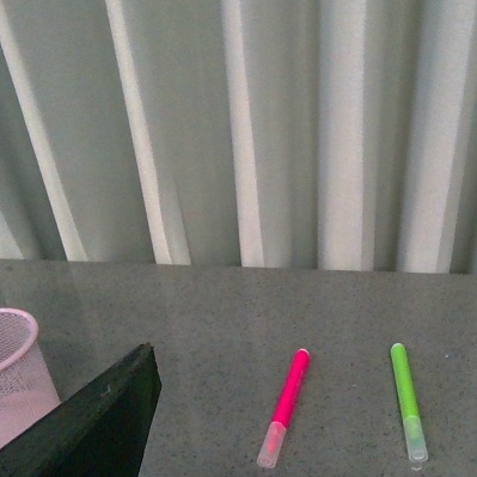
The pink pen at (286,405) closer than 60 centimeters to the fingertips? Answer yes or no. Yes
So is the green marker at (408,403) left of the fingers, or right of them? right
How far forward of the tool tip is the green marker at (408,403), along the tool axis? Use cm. 22.6
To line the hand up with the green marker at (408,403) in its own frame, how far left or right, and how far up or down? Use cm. right 8.2, down 26.1
